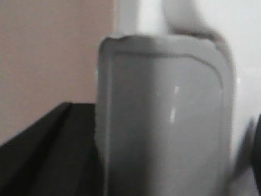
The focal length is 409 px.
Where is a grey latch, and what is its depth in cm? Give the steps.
Location: (160, 142)
Edges: (102, 148), (229, 152)
Size in the image = √((229 − 102)² + (152 − 148)²) = 127 px
Real size ≈ 3.1 cm
Distance = focal length × real size / size in the image = 409 × 3.1 / 127 = 10.0 cm
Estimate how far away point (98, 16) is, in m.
0.126
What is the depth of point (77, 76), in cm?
15.1
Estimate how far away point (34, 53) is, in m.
0.173
